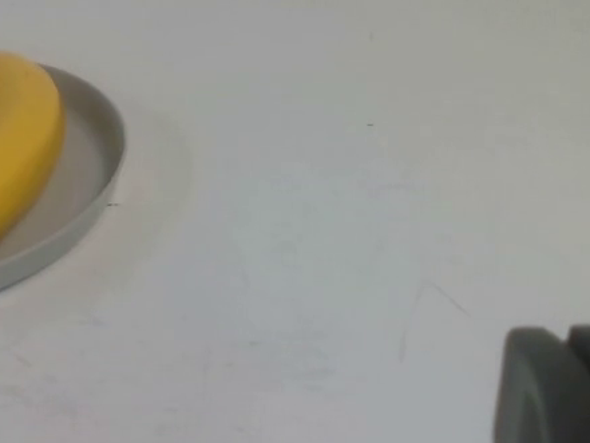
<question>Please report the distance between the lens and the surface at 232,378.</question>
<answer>299mm</answer>
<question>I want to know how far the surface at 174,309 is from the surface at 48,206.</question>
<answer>88mm</answer>
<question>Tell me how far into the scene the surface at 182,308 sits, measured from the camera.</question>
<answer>325mm</answer>
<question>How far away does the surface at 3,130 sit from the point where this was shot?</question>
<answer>358mm</answer>
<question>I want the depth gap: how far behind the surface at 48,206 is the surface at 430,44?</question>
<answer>140mm</answer>
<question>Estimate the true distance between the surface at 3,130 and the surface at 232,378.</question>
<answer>157mm</answer>
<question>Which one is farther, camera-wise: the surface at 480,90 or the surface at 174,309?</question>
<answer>the surface at 480,90</answer>
